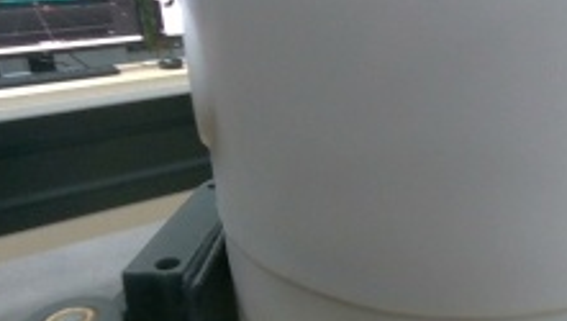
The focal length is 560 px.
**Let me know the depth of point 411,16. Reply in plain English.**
Roughly 4.5 cm.

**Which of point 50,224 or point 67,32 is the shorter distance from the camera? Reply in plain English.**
Looks like point 50,224.

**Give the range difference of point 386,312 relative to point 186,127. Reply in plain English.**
My estimate is -27.1 cm.

